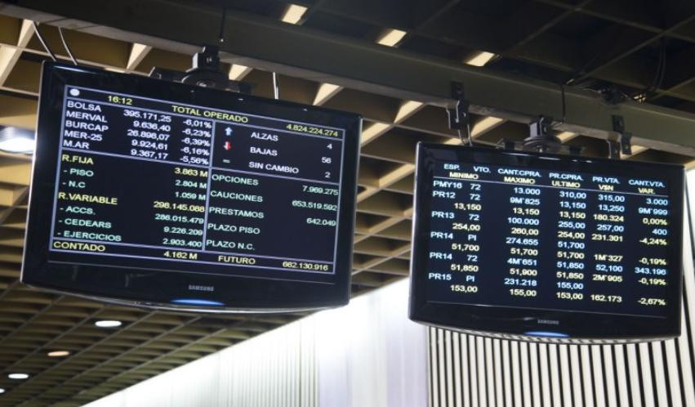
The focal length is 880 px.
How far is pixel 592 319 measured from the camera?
2.80m

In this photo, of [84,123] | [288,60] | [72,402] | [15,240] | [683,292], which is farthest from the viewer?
[72,402]

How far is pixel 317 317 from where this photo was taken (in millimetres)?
8102

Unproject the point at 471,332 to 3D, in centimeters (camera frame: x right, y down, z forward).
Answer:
(38, 39, 271)

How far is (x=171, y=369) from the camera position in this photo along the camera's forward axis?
10.9 m

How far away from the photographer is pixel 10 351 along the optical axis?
947cm

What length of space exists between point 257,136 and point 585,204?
110cm

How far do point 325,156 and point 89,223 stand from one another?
721 mm

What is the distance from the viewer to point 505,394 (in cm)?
587

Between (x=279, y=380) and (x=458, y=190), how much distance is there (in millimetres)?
6097

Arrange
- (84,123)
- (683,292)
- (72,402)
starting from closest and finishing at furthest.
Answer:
(84,123)
(683,292)
(72,402)

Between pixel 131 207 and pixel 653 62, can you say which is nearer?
pixel 131 207

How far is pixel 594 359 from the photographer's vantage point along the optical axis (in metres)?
5.24

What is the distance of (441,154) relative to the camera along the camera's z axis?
9.25ft

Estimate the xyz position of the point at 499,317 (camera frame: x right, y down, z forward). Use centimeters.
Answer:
(47, 35, 273)

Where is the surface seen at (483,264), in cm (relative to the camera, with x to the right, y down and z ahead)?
(43, 19, 278)

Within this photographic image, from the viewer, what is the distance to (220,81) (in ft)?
8.84

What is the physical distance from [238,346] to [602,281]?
6951 mm

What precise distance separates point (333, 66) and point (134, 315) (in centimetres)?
552

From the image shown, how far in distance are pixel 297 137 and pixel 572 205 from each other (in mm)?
938

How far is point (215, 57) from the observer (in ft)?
8.95

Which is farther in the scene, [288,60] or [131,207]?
[288,60]
